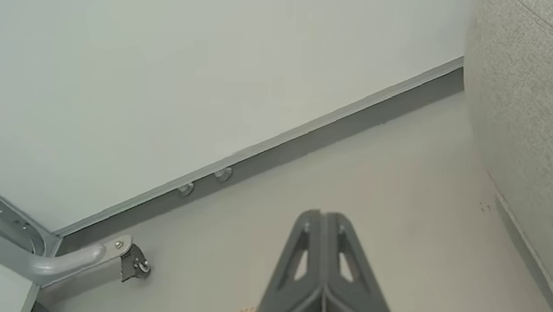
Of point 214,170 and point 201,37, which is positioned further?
point 214,170

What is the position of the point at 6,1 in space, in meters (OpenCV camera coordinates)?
(-0.371, -0.213, 0.636)

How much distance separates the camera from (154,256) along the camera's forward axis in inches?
33.40

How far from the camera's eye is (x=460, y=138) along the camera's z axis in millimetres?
679

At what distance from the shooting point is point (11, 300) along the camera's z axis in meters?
0.770

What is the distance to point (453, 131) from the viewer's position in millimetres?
694

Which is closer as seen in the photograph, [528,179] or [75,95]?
[528,179]

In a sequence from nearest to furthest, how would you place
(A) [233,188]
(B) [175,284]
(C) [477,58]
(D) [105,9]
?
(C) [477,58] < (D) [105,9] < (B) [175,284] < (A) [233,188]

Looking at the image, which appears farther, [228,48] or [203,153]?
[203,153]

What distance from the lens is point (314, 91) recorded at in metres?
0.733

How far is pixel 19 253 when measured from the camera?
0.799 m

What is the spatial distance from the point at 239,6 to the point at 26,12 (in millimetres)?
298

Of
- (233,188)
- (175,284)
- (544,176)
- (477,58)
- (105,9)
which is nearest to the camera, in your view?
(544,176)

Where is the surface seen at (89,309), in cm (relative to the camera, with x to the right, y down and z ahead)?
(-35.5, 29.3, 83.5)

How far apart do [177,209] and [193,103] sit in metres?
0.271

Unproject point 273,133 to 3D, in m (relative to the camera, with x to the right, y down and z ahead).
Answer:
(-0.003, -0.039, 0.786)

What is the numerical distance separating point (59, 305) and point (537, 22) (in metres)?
0.944

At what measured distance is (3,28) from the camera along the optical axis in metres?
0.661

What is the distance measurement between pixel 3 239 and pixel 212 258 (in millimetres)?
368

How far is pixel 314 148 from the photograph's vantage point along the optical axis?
33.11 inches

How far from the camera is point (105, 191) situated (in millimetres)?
864

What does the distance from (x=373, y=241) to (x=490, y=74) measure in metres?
0.335

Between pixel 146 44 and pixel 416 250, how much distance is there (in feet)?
1.622
